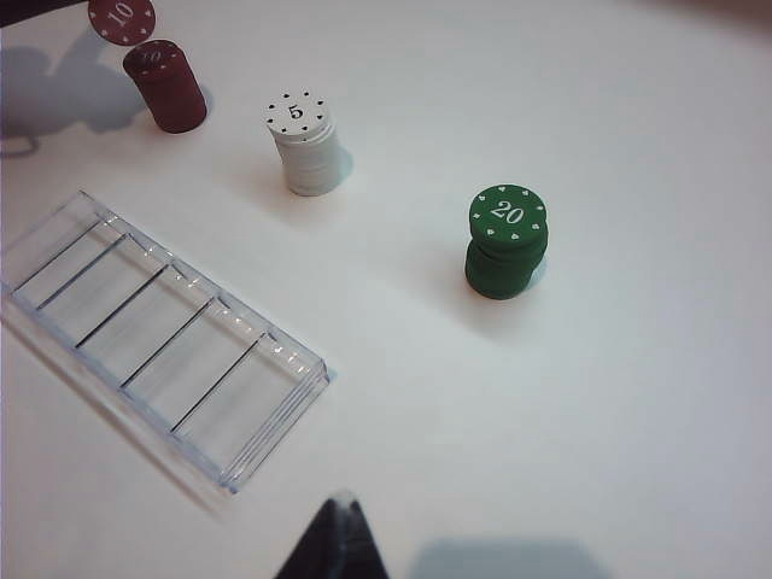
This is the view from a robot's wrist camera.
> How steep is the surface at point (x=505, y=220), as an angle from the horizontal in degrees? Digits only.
1
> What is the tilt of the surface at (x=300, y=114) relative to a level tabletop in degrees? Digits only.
1
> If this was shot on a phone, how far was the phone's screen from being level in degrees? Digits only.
32
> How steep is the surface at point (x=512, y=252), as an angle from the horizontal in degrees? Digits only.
89
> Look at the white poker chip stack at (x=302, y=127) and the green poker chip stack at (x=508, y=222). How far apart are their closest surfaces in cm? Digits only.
10
